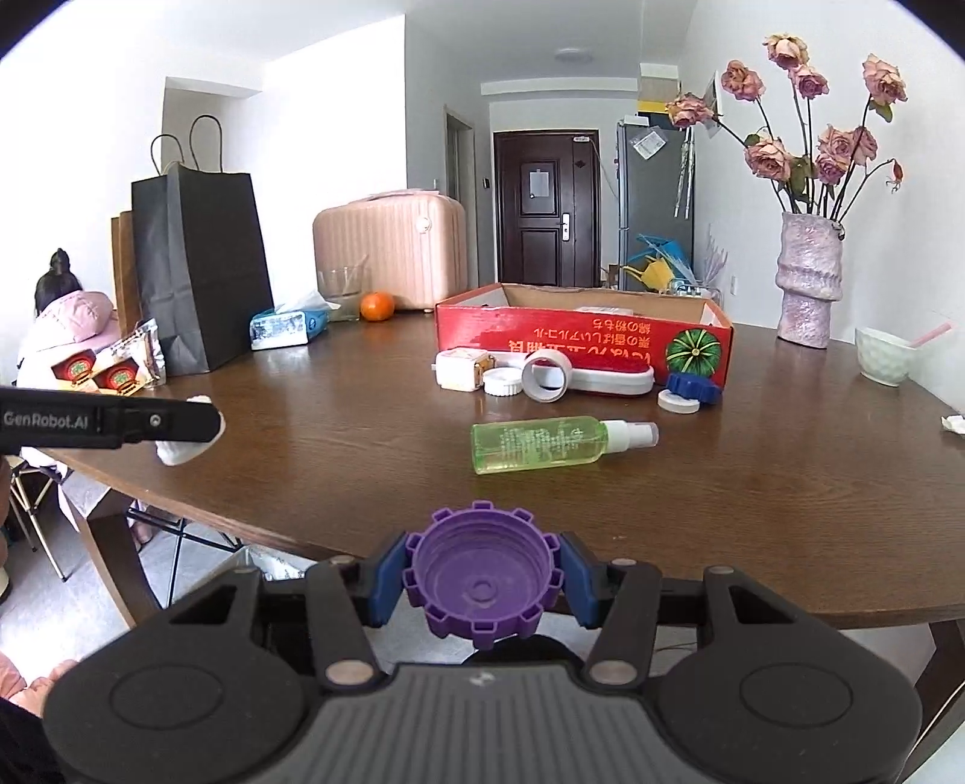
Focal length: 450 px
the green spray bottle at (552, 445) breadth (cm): 3.2
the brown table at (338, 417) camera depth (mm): 383
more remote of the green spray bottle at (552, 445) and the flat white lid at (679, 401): flat white lid
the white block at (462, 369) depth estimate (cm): 42.5
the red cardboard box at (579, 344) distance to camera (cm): 44.9
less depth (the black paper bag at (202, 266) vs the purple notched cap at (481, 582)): purple notched cap
